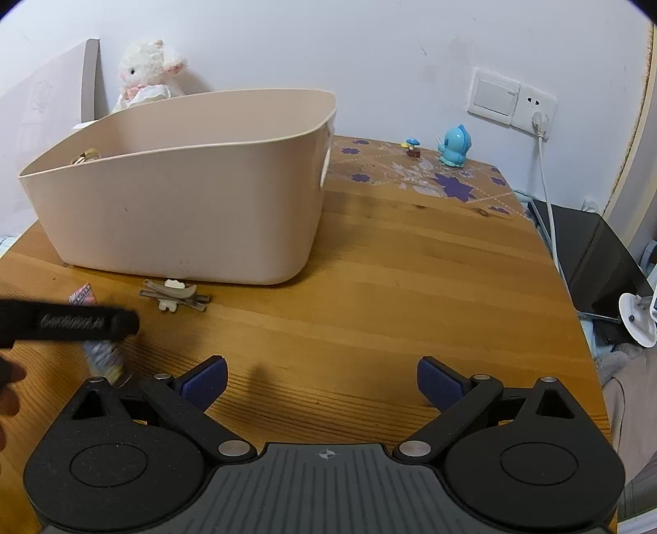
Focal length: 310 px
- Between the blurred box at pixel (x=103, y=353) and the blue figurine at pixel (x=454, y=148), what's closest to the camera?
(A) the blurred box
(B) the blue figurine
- (A)
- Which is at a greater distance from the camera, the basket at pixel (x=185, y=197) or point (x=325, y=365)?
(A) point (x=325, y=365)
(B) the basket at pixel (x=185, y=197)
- (A)
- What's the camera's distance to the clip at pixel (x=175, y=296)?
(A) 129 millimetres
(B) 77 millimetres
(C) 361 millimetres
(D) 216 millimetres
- (D)
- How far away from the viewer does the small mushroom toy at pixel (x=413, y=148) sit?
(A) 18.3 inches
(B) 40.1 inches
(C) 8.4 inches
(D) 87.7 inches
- (A)
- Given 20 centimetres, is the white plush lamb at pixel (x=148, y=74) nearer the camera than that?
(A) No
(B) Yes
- (A)
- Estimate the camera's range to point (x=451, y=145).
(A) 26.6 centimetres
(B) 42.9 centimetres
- (B)
